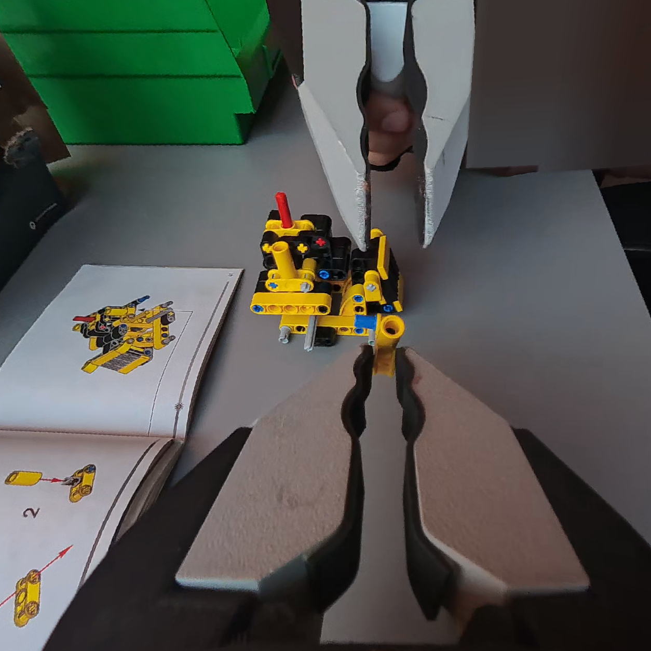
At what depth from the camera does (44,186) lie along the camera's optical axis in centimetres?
32.3

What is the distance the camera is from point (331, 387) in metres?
0.11

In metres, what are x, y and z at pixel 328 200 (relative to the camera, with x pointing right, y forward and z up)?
(0.007, 0.319, 0.084)

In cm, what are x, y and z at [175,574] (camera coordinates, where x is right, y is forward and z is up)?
(-2.3, 6.4, -4.0)

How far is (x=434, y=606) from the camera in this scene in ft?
0.44

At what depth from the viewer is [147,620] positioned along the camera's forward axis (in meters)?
0.06

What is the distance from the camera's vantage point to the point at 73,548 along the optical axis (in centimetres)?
15.3

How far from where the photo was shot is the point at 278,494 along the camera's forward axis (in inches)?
3.02

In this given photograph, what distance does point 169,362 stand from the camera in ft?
0.75

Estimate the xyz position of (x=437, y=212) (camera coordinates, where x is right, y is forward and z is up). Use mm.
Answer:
(44, 162, 40)

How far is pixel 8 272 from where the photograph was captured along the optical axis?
0.30 meters

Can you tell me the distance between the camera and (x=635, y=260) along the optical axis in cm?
31.9
